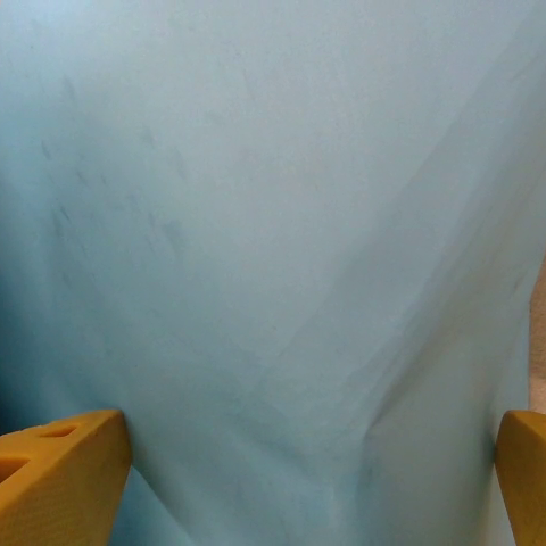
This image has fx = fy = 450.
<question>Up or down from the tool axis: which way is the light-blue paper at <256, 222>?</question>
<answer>The gripper should go up.</answer>
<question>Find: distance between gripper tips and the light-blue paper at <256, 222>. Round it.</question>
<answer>5 cm in a straight line.</answer>
